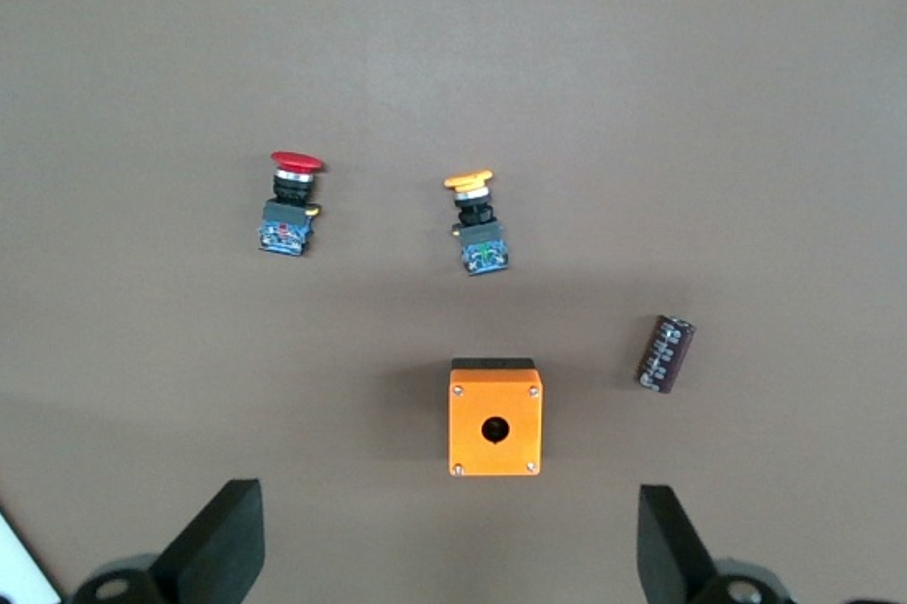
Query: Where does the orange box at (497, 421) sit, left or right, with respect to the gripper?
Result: Right, judging by the image.
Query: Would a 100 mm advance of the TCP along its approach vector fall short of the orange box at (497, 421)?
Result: yes
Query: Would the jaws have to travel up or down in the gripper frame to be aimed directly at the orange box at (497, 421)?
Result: You'd move down.
